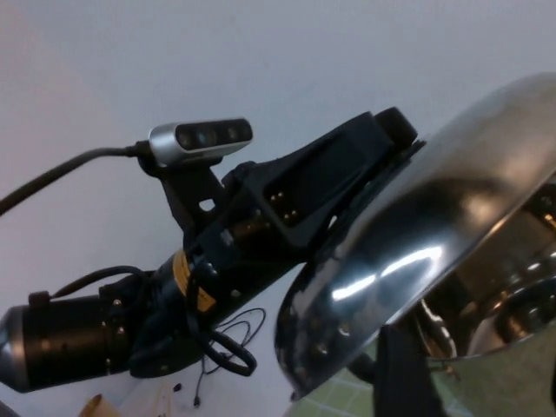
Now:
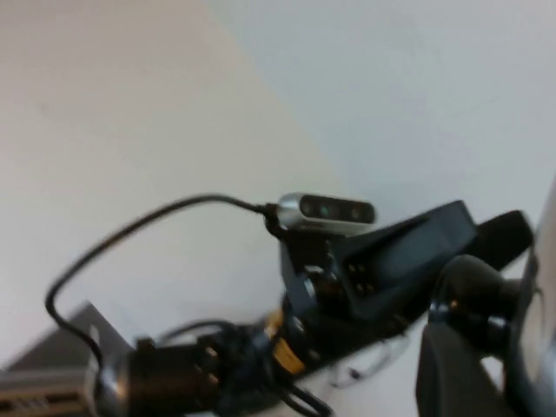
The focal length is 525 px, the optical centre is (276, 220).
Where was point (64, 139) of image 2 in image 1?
out of view
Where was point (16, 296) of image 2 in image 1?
out of view
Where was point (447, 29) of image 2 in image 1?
[263, 15]
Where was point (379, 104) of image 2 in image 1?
[207, 88]
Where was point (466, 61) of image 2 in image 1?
[281, 43]
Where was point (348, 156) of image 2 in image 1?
hidden
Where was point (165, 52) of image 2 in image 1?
out of view
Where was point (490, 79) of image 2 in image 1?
[302, 59]
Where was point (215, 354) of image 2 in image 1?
moved
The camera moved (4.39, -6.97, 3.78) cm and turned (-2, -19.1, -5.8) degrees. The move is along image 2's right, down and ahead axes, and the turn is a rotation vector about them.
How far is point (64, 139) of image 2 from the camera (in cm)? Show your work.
In image 1: out of view, so can't triangulate
Depth ≈ 98.7 cm
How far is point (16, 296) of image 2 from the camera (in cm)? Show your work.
In image 1: out of view, so can't triangulate
Depth ≈ 94.5 cm
